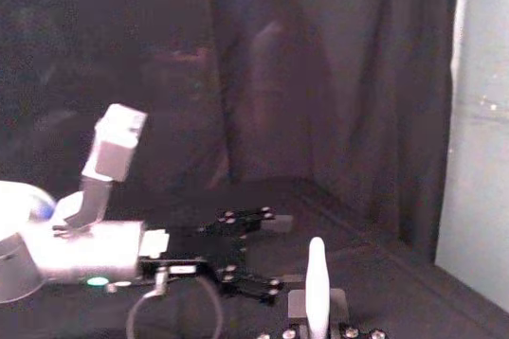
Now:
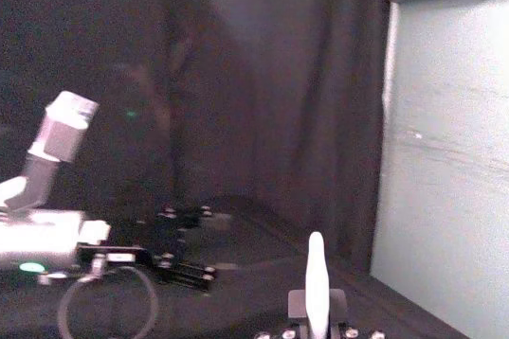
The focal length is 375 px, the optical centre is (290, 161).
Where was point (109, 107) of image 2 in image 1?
[162, 95]
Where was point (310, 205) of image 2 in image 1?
[370, 184]
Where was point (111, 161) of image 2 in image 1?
[167, 147]
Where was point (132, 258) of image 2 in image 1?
[194, 269]
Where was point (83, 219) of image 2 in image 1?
[143, 229]
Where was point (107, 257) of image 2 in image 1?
[169, 269]
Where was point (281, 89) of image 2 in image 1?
[337, 62]
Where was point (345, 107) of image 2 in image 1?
[407, 78]
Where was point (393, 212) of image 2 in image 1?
[462, 190]
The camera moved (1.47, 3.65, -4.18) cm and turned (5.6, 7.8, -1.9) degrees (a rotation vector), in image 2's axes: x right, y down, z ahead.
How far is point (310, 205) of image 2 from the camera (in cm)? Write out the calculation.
In image 1: (370, 184)
Lens distortion: small
With the camera's turn undone = (370, 184) rotated by (-5.6, -7.8, 1.9) degrees = (317, 222)
Shift in y = 222 - 205 = 17 px
Pixels from centre = 222 - 161 = 61 px
Depth = (focal length * move down - pixels from centre * move ahead) / shift = (375 * 3.65 - 61 * (-4.18)) / 17 = (1368.75 - (-254.98)) / 17 = 1623.73 / 17 = 95.5 cm
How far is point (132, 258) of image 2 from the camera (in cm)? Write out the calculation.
In image 1: (194, 269)
Lens distortion: small
With the camera's turn undone = (194, 269) rotated by (-5.6, -7.8, 1.9) degrees = (128, 312)
Shift in y = 312 - 258 = 54 px
Pixels from centre = 312 - 161 = 151 px
Depth = (focal length * move down - pixels from centre * move ahead) / shift = (375 * 3.65 - 151 * (-4.18)) / 54 = (1368.75 - (-631.18)) / 54 = 1999.93 / 54 = 37.0 cm
